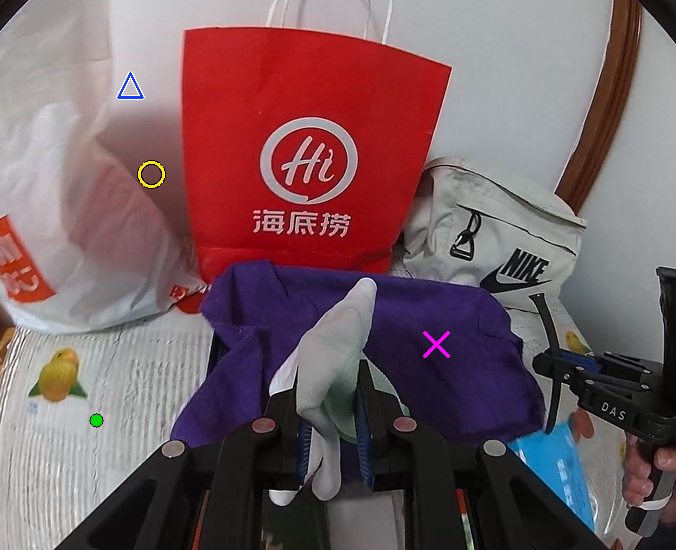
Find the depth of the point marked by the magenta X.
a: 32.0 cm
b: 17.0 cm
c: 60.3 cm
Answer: a
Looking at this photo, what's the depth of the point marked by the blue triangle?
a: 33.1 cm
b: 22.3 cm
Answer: b
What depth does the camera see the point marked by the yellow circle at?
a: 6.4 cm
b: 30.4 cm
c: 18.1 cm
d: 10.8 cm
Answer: b
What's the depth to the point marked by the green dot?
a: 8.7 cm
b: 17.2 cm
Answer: b
